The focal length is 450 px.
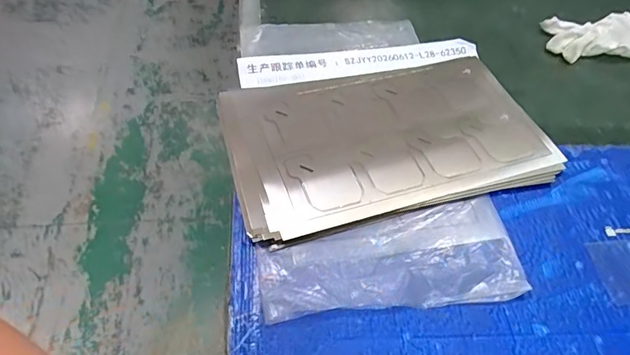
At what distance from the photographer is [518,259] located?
0.39 metres

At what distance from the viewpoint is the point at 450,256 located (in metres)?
0.38

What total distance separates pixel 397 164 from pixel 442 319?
150mm

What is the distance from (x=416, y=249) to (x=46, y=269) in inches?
42.79

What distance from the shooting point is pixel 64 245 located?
1.24 metres

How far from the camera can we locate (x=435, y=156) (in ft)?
1.47

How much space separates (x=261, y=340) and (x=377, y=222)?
0.456ft

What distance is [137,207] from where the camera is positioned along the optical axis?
1.33m

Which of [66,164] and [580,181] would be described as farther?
[66,164]

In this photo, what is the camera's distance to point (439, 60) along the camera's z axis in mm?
557

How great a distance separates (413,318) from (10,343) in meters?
0.28

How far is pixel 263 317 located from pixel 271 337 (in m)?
0.02

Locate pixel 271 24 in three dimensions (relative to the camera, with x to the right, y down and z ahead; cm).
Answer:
(-5.5, -19.1, 56.5)

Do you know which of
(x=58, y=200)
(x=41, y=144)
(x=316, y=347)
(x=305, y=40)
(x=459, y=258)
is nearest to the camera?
(x=316, y=347)

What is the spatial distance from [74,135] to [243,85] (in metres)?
1.23

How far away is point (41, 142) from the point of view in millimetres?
1462

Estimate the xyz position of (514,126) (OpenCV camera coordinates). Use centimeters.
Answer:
(21.2, -5.5, 48.1)

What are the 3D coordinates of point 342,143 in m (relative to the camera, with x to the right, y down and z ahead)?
(0.027, -0.033, 0.445)

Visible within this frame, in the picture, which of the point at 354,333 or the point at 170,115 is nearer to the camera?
the point at 354,333

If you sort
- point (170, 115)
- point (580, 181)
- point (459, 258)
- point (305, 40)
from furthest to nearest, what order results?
point (170, 115) > point (305, 40) > point (580, 181) > point (459, 258)

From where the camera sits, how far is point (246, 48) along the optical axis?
0.54m

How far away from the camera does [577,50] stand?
57.2 centimetres

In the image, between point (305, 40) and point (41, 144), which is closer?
point (305, 40)
